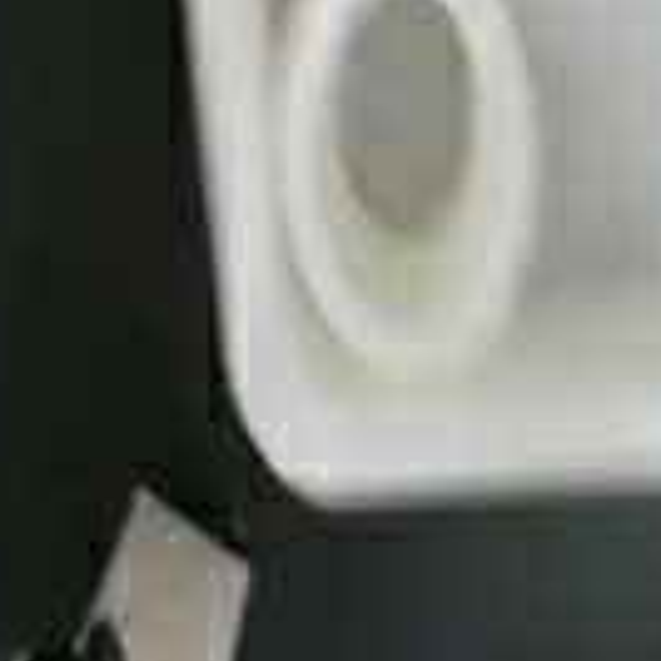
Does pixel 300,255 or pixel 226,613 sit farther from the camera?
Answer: Pixel 226,613 sits farther back.
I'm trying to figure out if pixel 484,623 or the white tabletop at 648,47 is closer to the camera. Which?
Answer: Looks like the white tabletop at 648,47.
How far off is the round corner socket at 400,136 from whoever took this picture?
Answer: Maybe 13.2 centimeters.
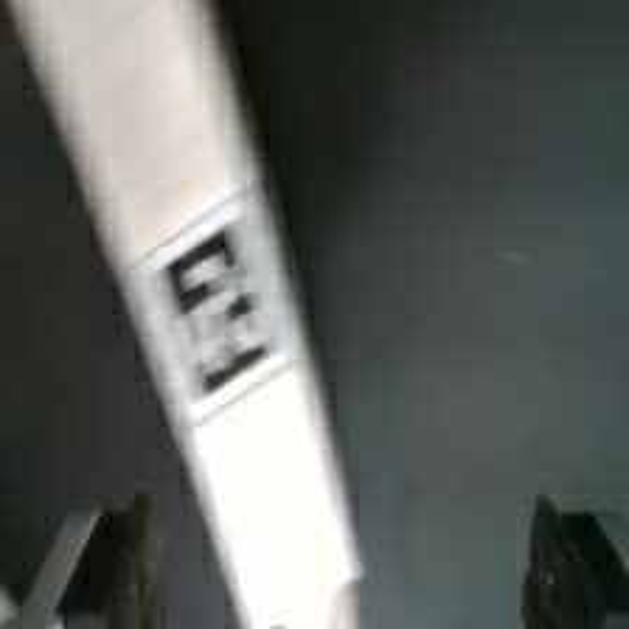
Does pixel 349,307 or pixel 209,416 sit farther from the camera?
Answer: Pixel 349,307 sits farther back.
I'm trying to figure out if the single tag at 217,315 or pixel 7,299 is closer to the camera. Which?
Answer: Looks like the single tag at 217,315.
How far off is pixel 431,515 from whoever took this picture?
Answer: Maybe 15.1 centimeters.
